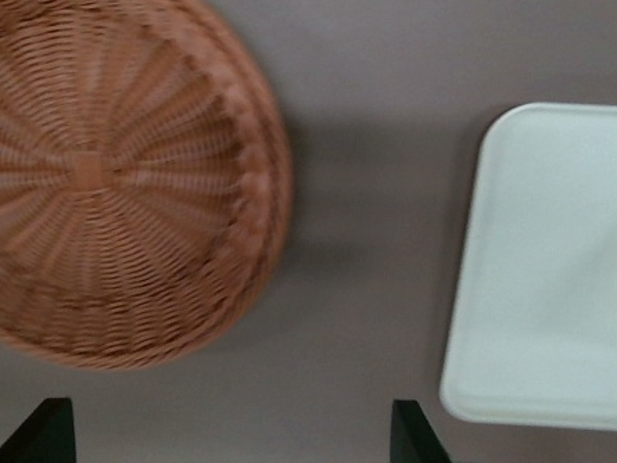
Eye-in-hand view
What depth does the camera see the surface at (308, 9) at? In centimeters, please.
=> 36.2 centimeters.
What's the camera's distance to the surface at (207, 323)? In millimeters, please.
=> 385 millimeters.
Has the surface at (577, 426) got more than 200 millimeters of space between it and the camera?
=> Yes.
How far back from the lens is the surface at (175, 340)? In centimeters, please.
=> 39.4 centimeters.
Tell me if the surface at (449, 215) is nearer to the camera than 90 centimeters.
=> Yes.
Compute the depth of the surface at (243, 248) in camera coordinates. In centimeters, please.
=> 38.7 centimeters.
